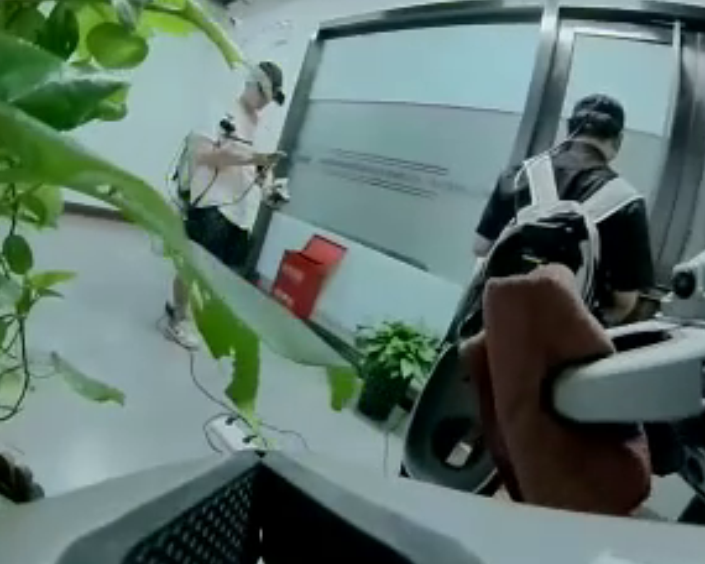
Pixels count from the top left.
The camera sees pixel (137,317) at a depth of 206 centimeters.
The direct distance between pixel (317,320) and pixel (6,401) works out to 263 centimeters.
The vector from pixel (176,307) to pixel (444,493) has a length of 240 centimeters.
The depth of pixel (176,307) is 219 centimeters.
